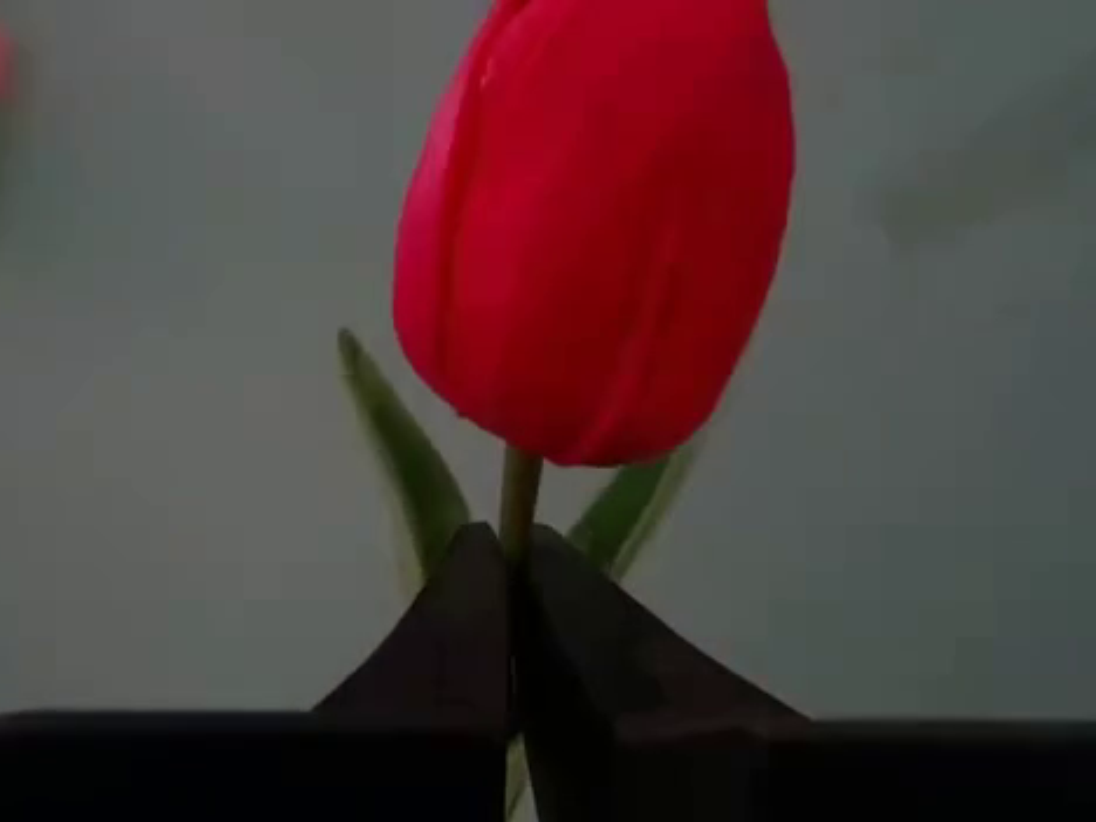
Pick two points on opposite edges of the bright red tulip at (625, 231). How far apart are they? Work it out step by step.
True size ~ 4.2 cm
Endpoints: (399, 231), (783, 231)
Size in the image = 783 - 399 = 384 px
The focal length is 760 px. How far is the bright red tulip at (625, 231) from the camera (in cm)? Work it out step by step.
Depth = focal length * true size / size in the image = 760 * 4.2 / 384 = 8.3 cm
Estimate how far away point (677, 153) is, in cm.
7.5
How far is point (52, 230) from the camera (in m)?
0.388
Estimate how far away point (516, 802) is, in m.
0.222
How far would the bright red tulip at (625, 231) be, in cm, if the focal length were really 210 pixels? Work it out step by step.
Depth = focal length * true size / size in the image = 210 * 4.2 / 384 = 2.3 cm
